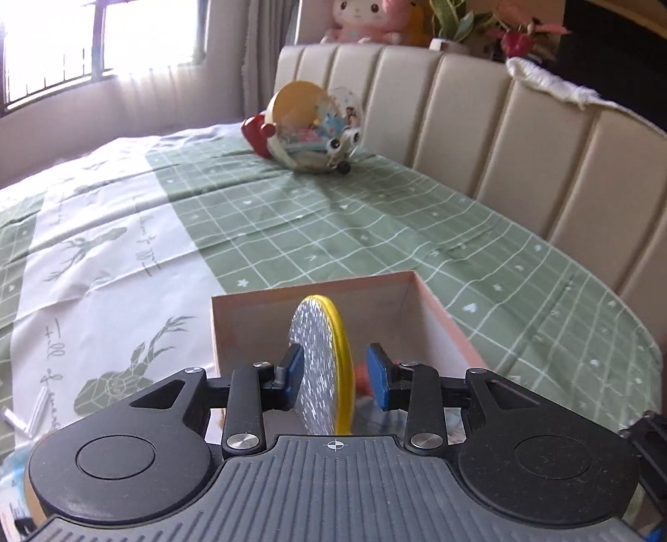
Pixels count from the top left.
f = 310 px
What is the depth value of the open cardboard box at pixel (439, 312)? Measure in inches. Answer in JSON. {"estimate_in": 10.6}
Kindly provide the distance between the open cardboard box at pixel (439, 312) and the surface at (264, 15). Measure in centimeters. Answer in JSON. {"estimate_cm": 195.4}
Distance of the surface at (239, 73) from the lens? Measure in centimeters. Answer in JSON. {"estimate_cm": 159.1}
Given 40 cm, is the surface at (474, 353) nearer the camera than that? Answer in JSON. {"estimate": true}
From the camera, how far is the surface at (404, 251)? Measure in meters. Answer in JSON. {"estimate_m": 0.443}
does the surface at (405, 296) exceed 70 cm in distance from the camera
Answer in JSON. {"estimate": false}
